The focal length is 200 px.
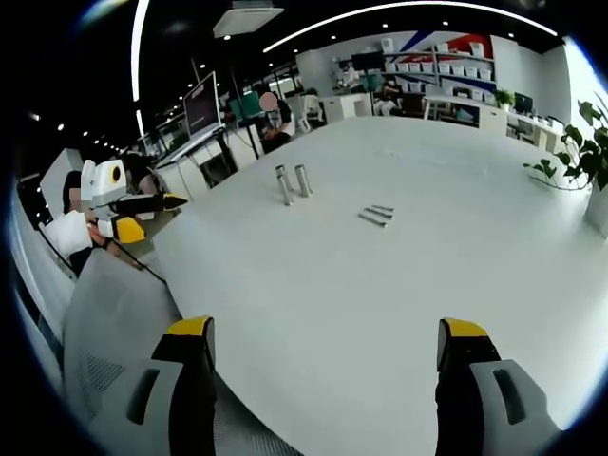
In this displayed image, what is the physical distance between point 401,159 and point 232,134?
2.016 m

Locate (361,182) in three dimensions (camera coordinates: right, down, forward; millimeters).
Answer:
(92, -103, 405)

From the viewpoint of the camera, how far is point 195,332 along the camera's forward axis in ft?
0.197

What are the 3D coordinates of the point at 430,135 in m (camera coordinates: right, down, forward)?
(0.424, -0.361, 0.601)

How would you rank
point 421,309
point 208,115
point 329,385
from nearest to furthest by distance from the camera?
point 329,385
point 421,309
point 208,115

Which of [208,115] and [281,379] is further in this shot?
[208,115]

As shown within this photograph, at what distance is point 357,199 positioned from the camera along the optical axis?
362 mm

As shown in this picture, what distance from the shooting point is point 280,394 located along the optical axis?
0.142 m

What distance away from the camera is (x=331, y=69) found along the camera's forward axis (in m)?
4.304

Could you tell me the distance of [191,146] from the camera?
0.570 meters

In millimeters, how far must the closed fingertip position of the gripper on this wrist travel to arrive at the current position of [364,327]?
81

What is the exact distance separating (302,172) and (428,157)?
34.3 cm

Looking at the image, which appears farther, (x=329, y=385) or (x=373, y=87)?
(x=373, y=87)

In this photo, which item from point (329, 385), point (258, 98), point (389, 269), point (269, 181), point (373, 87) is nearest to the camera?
point (329, 385)

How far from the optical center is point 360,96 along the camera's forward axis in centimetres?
329.9

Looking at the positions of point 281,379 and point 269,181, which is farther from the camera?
point 269,181

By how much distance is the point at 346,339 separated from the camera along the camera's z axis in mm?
178

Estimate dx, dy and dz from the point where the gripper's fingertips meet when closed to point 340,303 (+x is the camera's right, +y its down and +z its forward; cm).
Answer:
(2.2, 1.8, 8.7)

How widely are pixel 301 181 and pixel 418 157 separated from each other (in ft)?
1.059

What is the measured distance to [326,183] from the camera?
0.434 meters

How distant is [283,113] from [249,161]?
79.2 cm

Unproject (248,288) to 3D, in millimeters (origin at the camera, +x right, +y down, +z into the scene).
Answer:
(-94, 77, 256)

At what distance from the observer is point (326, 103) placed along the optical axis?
126.70 inches

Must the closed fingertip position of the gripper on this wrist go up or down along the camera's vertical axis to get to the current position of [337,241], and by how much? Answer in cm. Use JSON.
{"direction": "up", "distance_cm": 4.8}

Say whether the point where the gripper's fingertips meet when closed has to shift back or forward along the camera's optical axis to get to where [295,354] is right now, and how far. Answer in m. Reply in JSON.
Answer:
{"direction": "forward", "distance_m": 0.049}

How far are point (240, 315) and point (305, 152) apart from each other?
573 mm

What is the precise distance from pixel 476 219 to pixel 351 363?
28.3 cm
